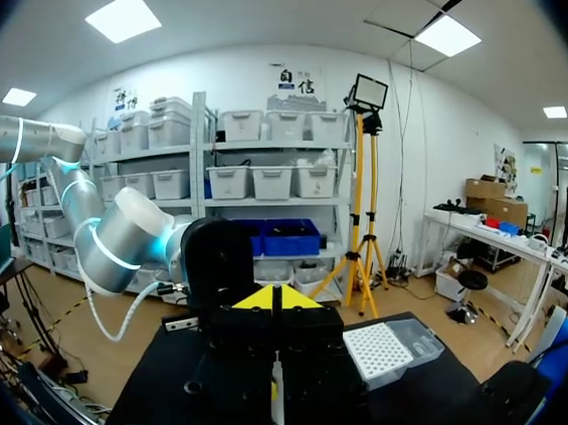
the spot at (348, 144) or the tip box seen at (390, 351) farther away - the spot at (348, 144)
the spot at (123, 134) or the spot at (107, 127) farther away - the spot at (107, 127)
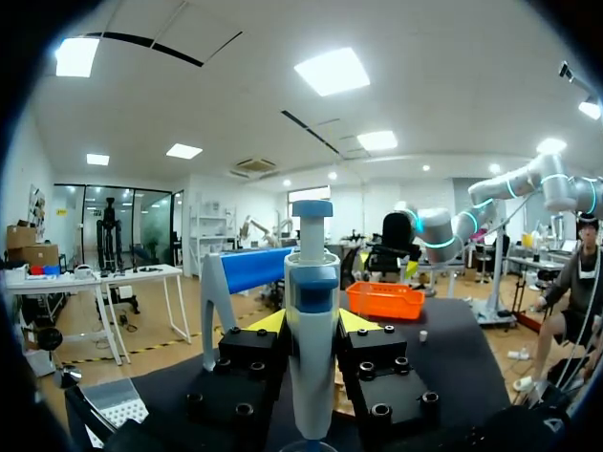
the spot at (454, 204) or the spot at (184, 291) farther away - the spot at (454, 204)
the spot at (442, 195) or the spot at (383, 249) farther away - the spot at (442, 195)
